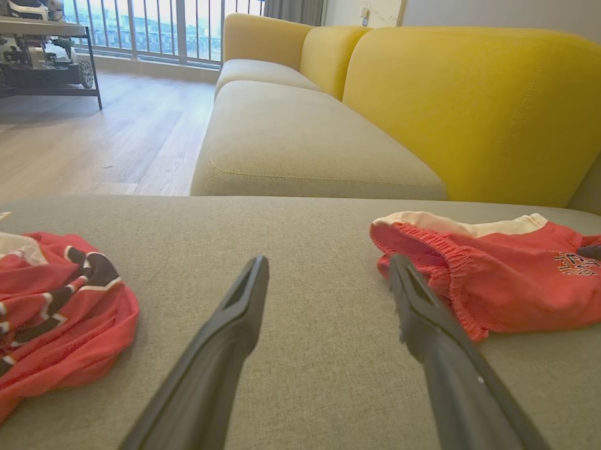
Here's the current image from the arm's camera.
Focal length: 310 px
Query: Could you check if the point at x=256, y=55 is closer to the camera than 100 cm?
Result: no
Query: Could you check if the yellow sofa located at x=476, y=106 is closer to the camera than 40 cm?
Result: no
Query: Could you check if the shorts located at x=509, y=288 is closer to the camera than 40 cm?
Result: yes
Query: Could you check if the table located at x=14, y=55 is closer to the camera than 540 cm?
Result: yes
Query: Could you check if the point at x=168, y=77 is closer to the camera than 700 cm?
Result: yes
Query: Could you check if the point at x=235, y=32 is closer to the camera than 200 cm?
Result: no
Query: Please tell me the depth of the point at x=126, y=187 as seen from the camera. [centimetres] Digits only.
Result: 120.1
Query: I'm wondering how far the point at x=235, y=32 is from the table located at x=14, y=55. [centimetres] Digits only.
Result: 155.8
